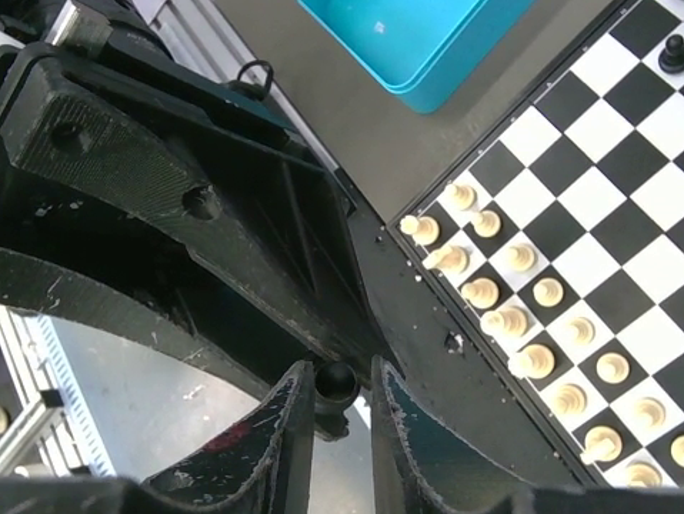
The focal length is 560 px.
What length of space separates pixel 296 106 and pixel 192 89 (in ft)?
1.50

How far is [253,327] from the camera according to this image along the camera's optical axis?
0.18 m

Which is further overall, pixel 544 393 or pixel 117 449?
pixel 117 449

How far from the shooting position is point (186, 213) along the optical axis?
0.475ft

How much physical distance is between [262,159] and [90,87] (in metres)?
0.06

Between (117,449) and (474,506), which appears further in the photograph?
(117,449)

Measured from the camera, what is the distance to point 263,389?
0.553ft

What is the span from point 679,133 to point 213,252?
372 mm

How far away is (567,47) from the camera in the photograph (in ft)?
1.45

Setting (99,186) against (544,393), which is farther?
(544,393)

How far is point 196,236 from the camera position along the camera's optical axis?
5.84 inches

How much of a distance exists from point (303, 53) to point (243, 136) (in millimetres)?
464

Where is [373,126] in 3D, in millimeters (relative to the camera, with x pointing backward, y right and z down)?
(-551, 31, -126)

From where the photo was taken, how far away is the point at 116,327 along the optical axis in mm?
163

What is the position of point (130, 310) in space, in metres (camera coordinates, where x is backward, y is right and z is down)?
(-0.160, -0.060, 0.015)

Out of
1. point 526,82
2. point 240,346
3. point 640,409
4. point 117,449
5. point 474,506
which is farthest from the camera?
point 117,449

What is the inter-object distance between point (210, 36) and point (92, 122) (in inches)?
24.22

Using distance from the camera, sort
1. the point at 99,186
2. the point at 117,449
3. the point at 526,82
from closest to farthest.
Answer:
the point at 99,186, the point at 526,82, the point at 117,449

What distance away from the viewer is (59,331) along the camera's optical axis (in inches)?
30.53

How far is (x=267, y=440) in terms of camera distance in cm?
8.8

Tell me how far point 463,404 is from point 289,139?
1.120ft

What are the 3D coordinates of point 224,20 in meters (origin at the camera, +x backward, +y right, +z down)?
(-0.678, -0.137, -0.277)

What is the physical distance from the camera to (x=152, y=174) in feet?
0.45
